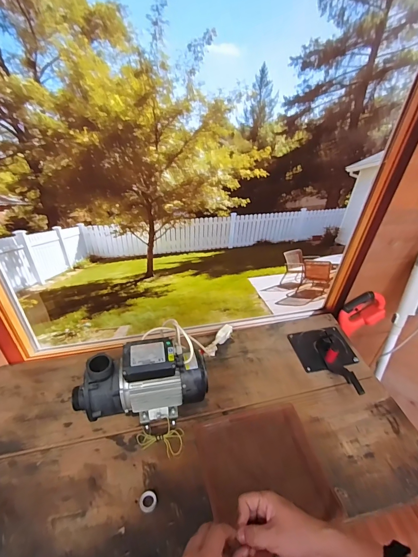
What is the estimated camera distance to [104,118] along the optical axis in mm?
603

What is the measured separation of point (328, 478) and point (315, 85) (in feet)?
2.991

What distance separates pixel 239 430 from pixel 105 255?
595mm

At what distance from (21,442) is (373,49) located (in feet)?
4.052

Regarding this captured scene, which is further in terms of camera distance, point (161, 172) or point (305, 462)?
point (305, 462)

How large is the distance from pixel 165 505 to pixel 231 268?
62.0 cm

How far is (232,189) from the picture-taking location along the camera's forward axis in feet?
2.511

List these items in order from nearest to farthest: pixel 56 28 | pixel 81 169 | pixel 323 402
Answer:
pixel 56 28, pixel 81 169, pixel 323 402

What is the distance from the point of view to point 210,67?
591 millimetres

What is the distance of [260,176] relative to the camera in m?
0.760

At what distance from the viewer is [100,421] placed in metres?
0.853

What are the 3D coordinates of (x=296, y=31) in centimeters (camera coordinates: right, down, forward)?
(16.9, -47.5, 58.5)

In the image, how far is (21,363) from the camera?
0.977 m

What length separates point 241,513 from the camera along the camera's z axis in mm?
450

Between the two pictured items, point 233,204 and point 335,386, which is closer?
point 233,204

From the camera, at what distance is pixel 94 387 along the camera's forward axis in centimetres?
71.5

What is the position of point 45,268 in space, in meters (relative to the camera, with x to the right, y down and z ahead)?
(-0.421, -0.025, 0.785)

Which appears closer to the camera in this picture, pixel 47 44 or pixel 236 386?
pixel 47 44

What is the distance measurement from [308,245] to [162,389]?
596mm

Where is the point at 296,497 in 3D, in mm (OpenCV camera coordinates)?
(207, 517, 718)

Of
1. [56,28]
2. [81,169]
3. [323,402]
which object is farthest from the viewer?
[323,402]

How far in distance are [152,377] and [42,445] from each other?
37.0 cm

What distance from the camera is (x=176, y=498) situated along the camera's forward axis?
70.6cm
